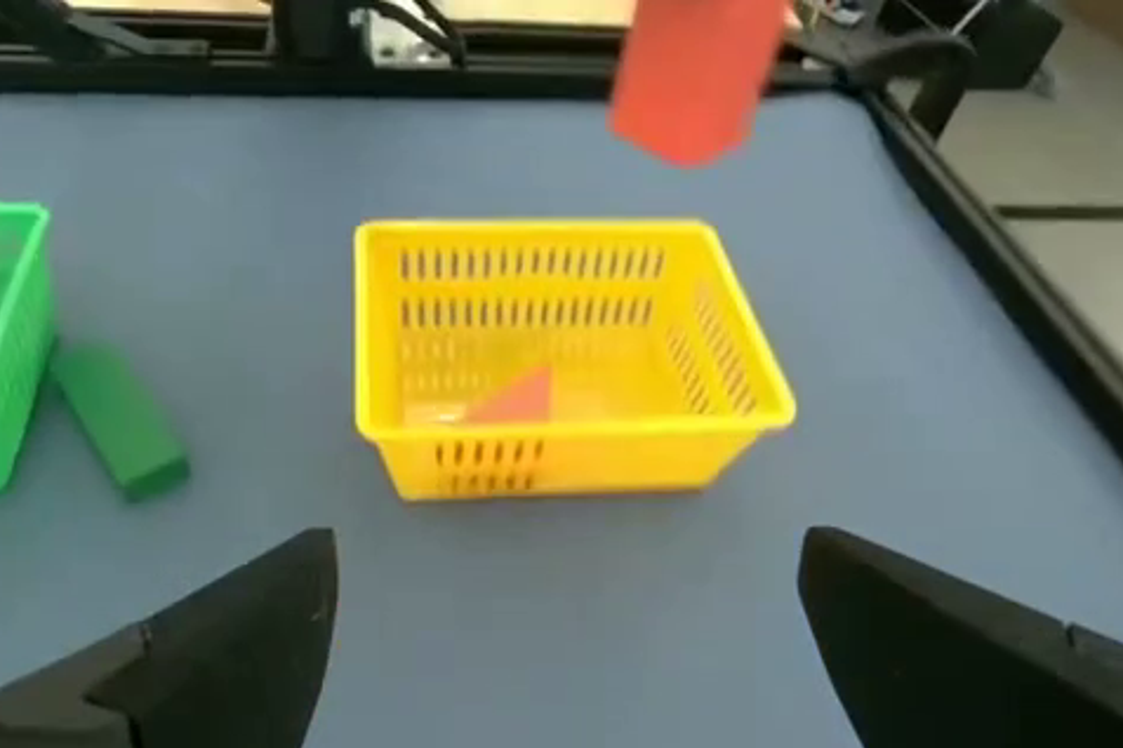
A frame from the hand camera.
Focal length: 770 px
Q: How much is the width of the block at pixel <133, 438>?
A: Roughly 3 centimeters.
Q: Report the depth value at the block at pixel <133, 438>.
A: 28 centimeters, roughly.
